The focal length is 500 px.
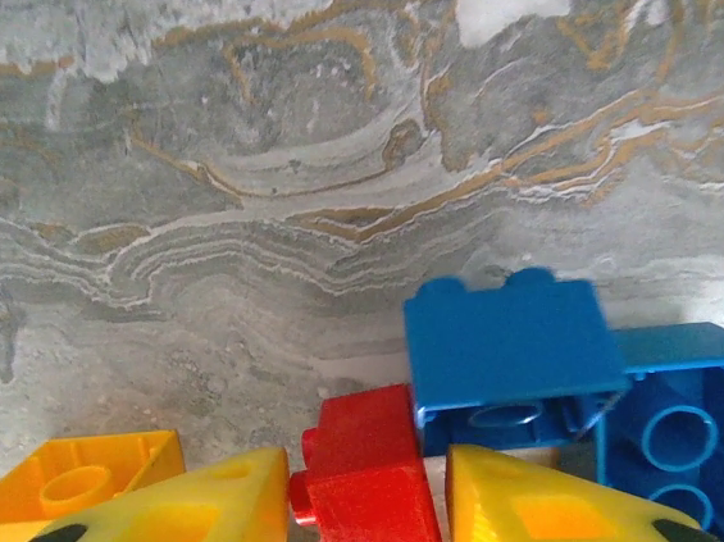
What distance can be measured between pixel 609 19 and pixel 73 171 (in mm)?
112

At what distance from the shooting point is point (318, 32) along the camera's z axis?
99 millimetres

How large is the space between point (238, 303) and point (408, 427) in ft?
0.147

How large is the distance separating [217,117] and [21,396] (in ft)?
0.260

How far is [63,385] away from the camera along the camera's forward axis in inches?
4.47

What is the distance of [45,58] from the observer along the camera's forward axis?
10.1 cm

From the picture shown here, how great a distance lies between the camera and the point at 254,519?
6.4 centimetres

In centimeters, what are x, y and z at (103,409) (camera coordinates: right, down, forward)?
(-6.0, 3.2, 11.5)

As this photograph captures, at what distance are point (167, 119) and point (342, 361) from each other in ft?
0.206

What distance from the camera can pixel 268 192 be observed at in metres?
0.105

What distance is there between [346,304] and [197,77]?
55 millimetres

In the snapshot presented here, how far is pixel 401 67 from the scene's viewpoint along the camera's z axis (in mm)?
100

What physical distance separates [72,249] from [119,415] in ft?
0.130

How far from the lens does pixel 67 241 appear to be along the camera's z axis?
0.107m

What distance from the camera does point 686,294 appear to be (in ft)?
0.352

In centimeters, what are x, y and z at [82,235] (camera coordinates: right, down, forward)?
(-6.0, -0.8, 10.7)

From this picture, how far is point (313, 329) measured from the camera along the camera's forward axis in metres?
0.110

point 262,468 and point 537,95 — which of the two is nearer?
point 262,468

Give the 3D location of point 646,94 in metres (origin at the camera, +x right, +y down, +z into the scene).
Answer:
(0.056, -0.035, 0.100)

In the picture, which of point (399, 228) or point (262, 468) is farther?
point (399, 228)
